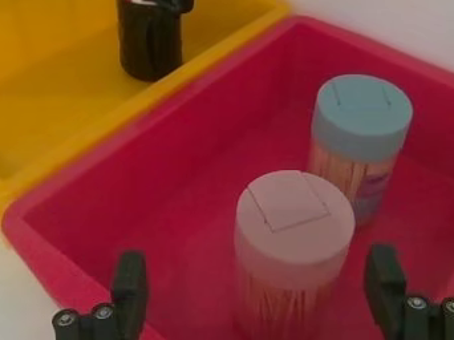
80 millimetres wide hole, the blue-grey lid at pixel (361, 116) pass or not
True or false? -> true
Could you work out the distance between the blue-grey lid at pixel (361, 116) and the pink-lidded jar at pixel (294, 231)? (in mm) Roughly is fine. Don't use digits. -> eighty-one millimetres
The pink-lidded jar at pixel (294, 231) or the blue-grey lid at pixel (361, 116): which one is farther away from the camera? -> the blue-grey lid
